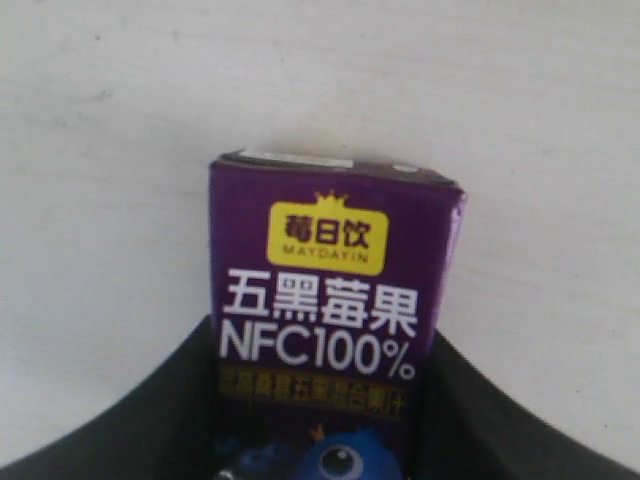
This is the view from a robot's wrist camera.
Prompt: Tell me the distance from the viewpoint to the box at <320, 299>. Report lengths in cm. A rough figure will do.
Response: Close to 9 cm.

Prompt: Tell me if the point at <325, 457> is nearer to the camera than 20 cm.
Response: Yes.

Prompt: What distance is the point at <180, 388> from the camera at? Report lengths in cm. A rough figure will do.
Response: Maybe 8 cm.

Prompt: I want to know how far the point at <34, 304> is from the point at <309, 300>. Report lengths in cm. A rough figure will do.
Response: Roughly 9 cm.

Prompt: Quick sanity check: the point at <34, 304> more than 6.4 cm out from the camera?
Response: Yes.

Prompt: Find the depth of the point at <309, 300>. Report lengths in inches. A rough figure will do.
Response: 4 in, roughly.

